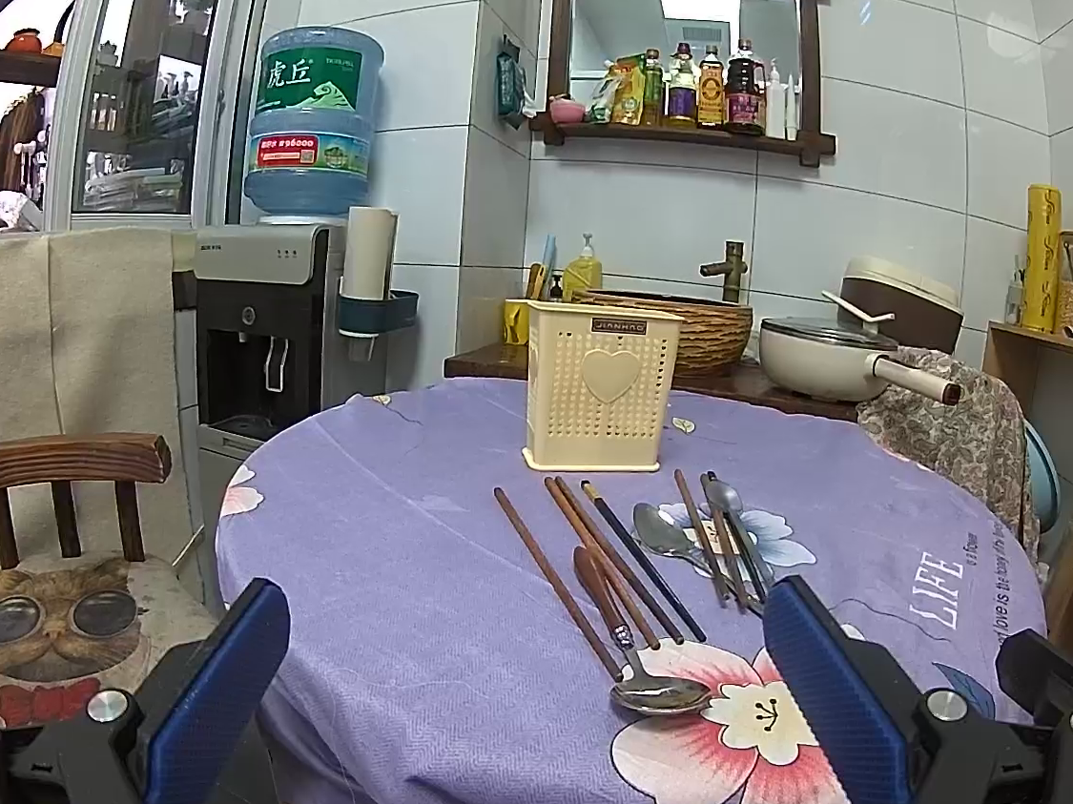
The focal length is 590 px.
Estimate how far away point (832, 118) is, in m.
1.220
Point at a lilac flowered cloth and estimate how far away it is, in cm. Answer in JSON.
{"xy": [441, 717], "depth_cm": 23.6}
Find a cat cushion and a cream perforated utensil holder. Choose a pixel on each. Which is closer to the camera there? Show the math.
Cat cushion: at (49, 630), depth ≈ 35.4 cm
Cream perforated utensil holder: at (600, 364), depth ≈ 54.3 cm
Compare the depths: 35.4 < 54.3
Answer: cat cushion
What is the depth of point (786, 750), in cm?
21.3
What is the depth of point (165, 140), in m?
1.018
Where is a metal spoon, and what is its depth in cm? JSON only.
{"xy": [648, 695], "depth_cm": 24.8}
